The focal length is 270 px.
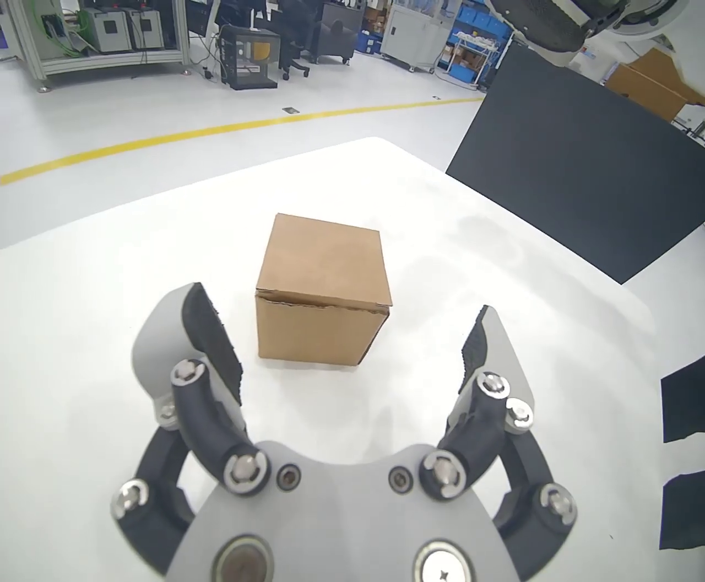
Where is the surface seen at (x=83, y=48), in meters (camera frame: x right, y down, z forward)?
(-1.977, -1.868, 1.702)

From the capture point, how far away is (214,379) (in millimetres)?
79

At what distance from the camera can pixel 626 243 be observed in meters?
0.77

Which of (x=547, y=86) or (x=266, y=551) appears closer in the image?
(x=266, y=551)

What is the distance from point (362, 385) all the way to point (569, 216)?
101.2 centimetres

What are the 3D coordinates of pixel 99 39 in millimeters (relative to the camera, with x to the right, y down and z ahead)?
(-1840, -1914, 1701)

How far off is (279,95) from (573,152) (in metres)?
2.61

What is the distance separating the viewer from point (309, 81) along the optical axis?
2.92 metres

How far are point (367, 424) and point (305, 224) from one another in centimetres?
15.7

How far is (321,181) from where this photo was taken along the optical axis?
394 millimetres

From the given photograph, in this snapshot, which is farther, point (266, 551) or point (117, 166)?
point (117, 166)

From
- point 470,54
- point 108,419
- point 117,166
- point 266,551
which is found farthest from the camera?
point 470,54

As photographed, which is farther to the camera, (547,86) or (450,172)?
(450,172)

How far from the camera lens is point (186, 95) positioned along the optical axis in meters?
2.04

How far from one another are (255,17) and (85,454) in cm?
383.8

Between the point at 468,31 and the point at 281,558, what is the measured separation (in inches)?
321.15

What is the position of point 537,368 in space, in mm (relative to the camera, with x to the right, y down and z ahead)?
(199, 76, 264)

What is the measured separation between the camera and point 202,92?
2.12m

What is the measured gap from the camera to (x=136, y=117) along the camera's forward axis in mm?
1664

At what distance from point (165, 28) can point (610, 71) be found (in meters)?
3.20

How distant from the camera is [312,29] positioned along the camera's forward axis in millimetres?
2770

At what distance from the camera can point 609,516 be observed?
0.18 meters

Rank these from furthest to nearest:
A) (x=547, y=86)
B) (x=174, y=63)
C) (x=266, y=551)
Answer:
1. (x=174, y=63)
2. (x=547, y=86)
3. (x=266, y=551)
